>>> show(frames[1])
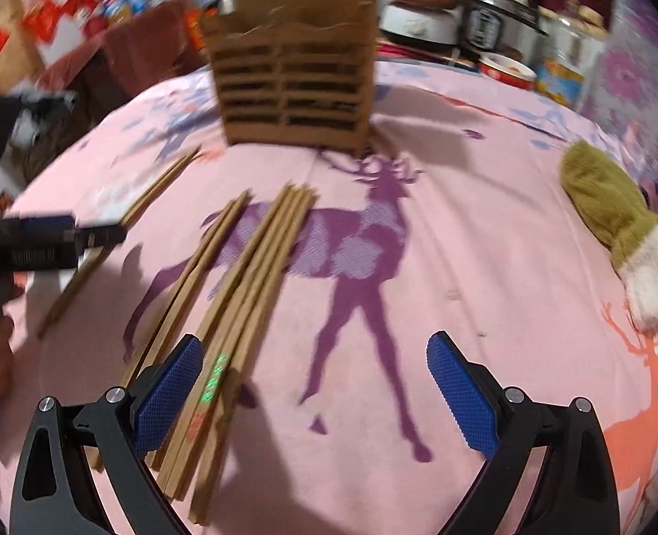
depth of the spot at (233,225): 18.2 cm
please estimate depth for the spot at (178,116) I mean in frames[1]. 30.9 cm
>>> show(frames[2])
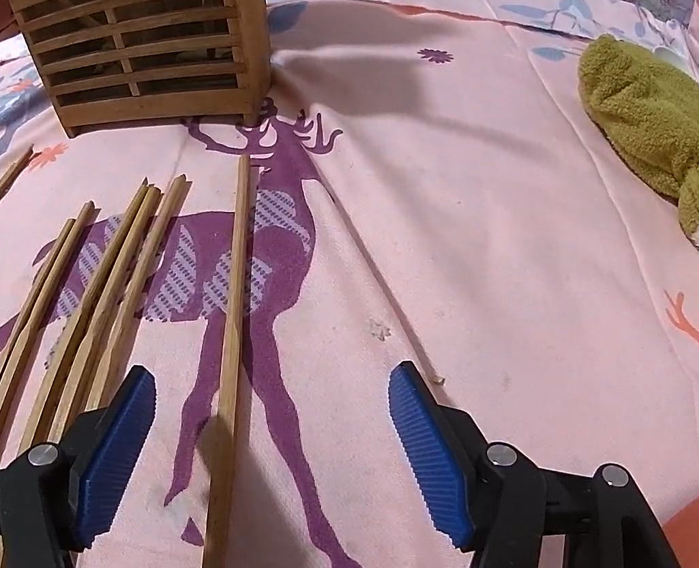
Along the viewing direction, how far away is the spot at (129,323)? 14.9 cm
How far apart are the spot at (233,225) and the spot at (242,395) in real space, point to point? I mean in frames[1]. 11.2 cm
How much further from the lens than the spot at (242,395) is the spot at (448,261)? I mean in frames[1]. 3.9 cm
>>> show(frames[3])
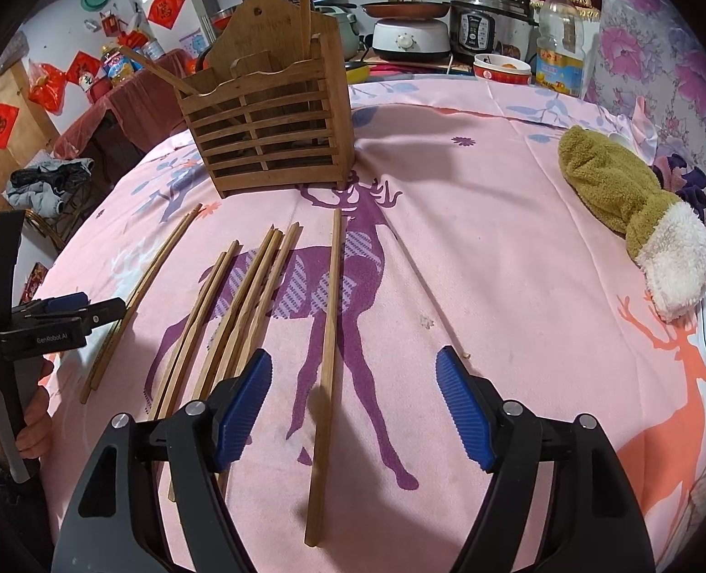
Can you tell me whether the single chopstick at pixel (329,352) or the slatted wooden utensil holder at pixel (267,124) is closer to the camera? The single chopstick
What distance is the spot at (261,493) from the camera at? 10.5 cm
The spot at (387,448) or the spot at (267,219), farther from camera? The spot at (267,219)
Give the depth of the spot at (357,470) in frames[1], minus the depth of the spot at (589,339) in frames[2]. -4.9 cm
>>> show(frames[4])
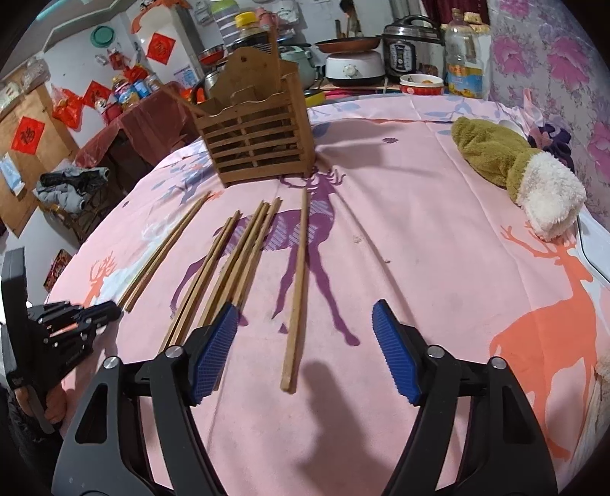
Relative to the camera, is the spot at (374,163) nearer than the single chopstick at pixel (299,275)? No
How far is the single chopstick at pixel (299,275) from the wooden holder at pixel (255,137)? 19.9 cm
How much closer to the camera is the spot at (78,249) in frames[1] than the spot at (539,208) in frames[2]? 7.5 cm
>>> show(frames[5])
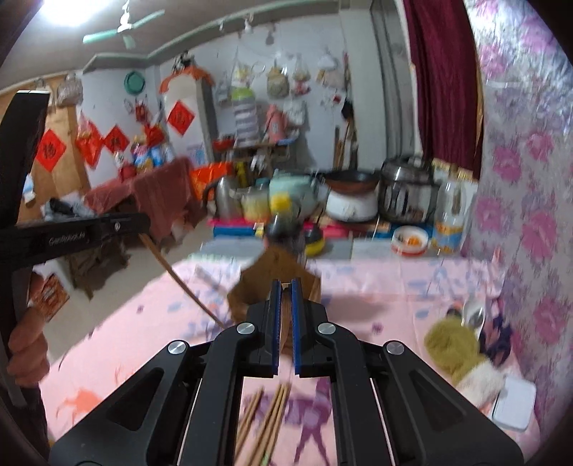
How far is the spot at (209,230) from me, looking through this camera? 216.6 cm
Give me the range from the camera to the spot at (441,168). 76.2 cm
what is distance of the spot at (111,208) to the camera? 146.1 cm
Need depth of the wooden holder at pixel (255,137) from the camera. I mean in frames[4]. 28.2 cm
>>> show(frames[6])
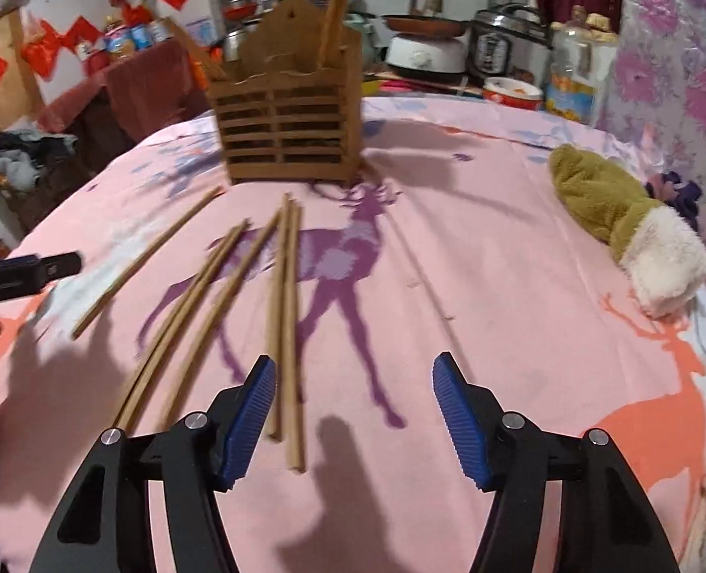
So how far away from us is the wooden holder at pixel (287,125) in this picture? 26.0 cm
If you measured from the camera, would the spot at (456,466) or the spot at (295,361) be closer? The spot at (456,466)
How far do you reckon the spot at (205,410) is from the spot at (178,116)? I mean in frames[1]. 37.2 cm
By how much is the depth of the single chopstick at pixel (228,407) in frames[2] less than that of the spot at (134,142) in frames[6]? 118.1 cm
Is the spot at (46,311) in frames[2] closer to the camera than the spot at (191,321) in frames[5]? Yes
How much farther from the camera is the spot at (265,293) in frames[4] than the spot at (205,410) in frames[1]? 7.7 cm
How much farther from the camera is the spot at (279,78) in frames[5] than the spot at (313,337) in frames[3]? 181.2 cm
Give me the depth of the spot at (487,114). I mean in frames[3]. 30.0 cm
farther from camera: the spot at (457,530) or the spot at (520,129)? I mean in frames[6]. The spot at (520,129)
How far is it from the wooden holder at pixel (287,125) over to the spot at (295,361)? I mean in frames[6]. 21.8 cm
